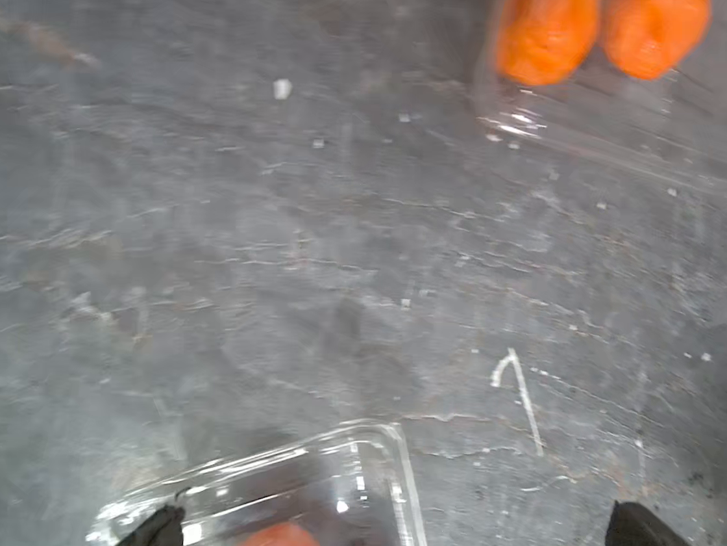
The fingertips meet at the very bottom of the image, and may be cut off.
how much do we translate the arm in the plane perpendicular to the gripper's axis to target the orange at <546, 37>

Just 3.0 inches to the right and 3.8 inches up.

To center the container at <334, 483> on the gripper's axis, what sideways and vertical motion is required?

The sideways and vertical offset from the gripper's axis to the container at <334, 483> is 1.5 inches to the left and 4.7 inches down.

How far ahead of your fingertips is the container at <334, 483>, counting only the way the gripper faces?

About 4.6 inches, forward only.

